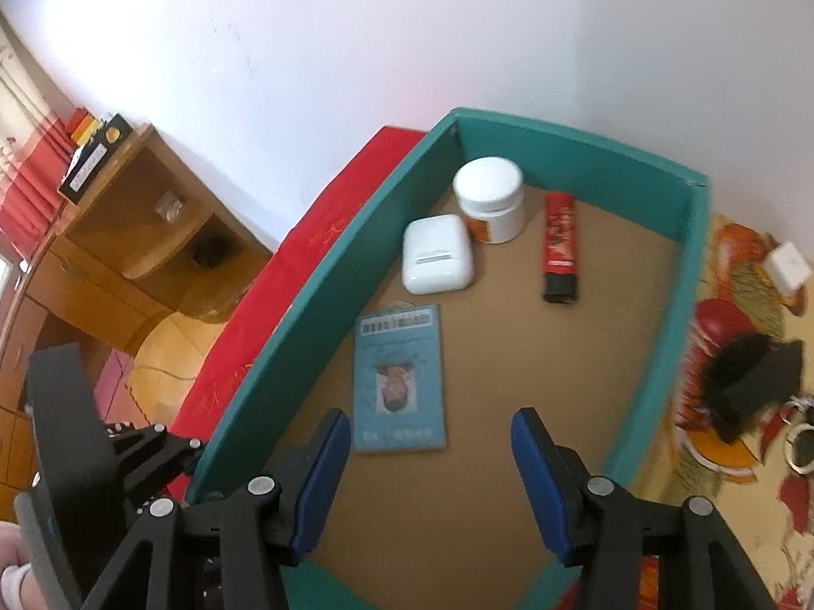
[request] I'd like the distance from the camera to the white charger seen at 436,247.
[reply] The camera is 0.217 meters from the white charger seen at 436,247.
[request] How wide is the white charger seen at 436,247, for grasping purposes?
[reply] It measures about 0.043 meters.
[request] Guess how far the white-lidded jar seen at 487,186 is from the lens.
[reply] Roughly 0.200 meters from the viewpoint.
